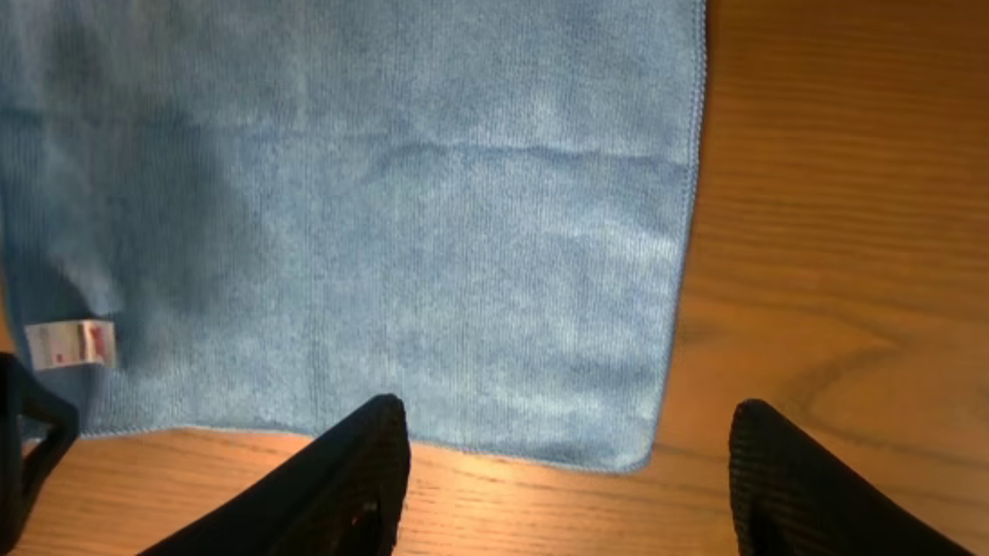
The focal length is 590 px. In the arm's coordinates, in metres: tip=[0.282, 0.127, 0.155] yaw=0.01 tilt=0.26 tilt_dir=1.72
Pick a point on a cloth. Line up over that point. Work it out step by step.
Cloth: pixel (347, 112)
Spot straight below the gripper: (580, 244)
Error right in the picture ≈ -0.101 m
Error up in the picture ≈ 0.056 m
Picture right, in the arm's axes = (cos(yaw), sin(yaw)) = (cos(0.01), sin(0.01)) = (1.000, 0.010)
Picture up, in the arm's axes = (-sin(yaw), cos(yaw)) = (-0.010, 1.000)
Move = error right * picture right + error up * picture up = -0.101 * (1.000, 0.010) + 0.056 * (-0.010, 1.000) = (-0.102, 0.055) m
Target = tip + move = (0.282, 0.127) + (-0.102, 0.055) = (0.180, 0.182) m
Length of the move = sqrt((-0.102)^2 + 0.055^2) = 0.116 m
Lined up to begin with (within 0.02 m)? 0.116 >= 0.02, so no
